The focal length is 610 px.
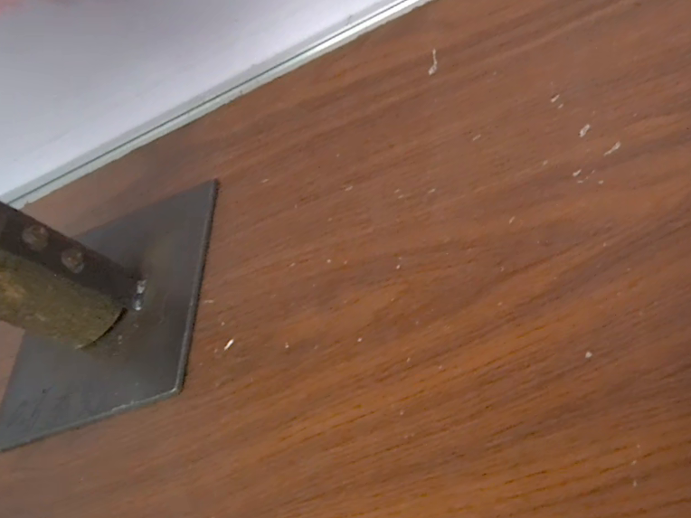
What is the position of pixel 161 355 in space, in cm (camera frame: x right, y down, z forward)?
(-10.1, 5.5, 41.6)

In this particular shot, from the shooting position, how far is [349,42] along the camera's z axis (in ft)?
1.592

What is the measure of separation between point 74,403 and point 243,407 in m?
0.130

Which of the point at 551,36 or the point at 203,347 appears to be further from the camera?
the point at 203,347

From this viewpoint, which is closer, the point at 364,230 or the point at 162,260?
the point at 364,230

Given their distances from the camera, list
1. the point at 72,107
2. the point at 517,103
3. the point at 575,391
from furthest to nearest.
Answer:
the point at 72,107, the point at 517,103, the point at 575,391

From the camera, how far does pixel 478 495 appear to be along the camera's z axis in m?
0.255

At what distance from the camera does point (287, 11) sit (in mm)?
495

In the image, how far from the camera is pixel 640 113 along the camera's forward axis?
0.297 metres

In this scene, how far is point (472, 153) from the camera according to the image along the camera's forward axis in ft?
1.167

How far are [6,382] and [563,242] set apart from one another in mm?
397

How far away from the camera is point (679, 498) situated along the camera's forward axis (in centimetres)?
20.3

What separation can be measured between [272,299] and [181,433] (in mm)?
84

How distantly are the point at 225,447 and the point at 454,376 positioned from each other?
135 millimetres

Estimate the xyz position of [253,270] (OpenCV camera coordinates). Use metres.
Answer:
(-0.050, 0.008, 0.414)

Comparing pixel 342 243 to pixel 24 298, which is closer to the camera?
pixel 342 243

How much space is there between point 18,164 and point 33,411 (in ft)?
0.702

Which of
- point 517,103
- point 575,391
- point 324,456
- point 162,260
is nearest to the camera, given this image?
point 575,391

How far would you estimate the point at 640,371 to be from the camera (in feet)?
0.770

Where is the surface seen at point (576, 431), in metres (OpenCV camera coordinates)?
(0.097, 0.069, 0.240)

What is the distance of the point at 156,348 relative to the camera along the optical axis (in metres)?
0.420

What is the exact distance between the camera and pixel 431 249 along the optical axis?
33.7 cm

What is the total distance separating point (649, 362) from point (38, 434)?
37.4 centimetres
